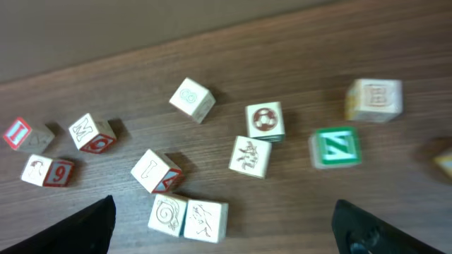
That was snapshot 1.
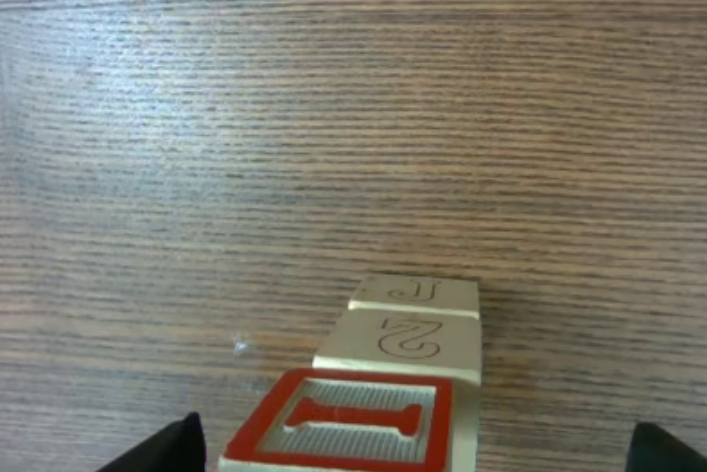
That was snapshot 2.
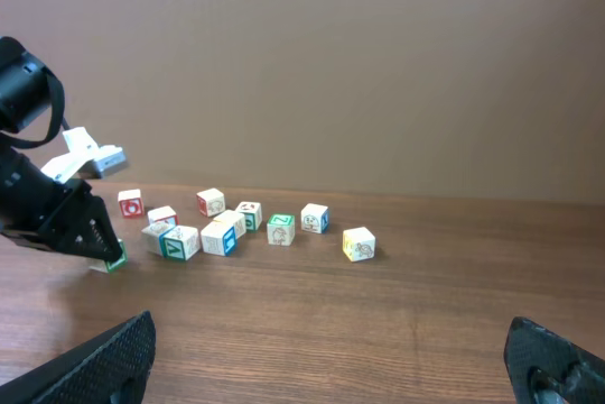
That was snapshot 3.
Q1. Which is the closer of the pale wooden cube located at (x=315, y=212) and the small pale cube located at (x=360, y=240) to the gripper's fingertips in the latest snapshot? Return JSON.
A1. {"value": "small pale cube"}

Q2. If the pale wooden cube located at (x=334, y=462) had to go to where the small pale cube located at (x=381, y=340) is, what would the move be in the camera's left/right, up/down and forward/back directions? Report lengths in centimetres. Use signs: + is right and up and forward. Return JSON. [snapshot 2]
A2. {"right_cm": 0.4, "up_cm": 0.9, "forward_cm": 3.8}

